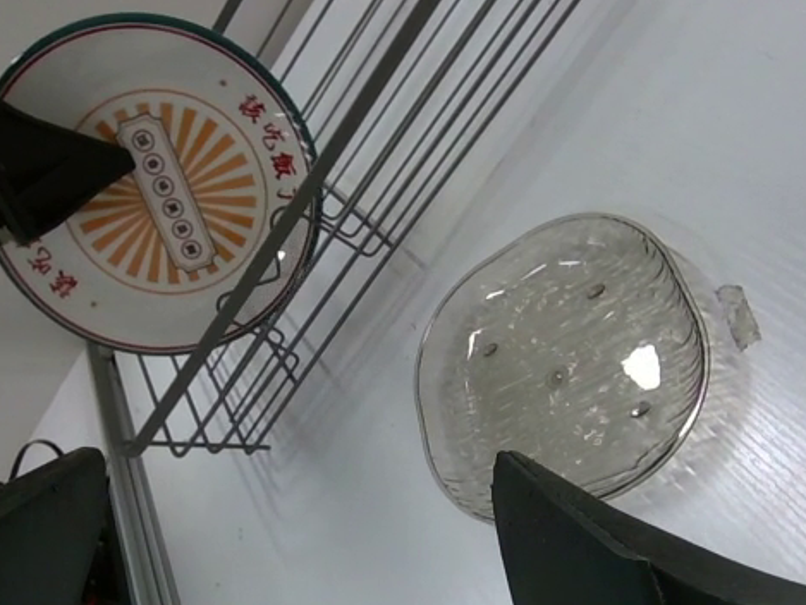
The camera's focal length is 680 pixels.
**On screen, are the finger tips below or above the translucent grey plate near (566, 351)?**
below

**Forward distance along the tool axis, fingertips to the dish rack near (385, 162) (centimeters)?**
roughly 34.0 cm

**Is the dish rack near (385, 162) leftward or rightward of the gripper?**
right

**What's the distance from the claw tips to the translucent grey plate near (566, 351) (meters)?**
roughly 0.218 m

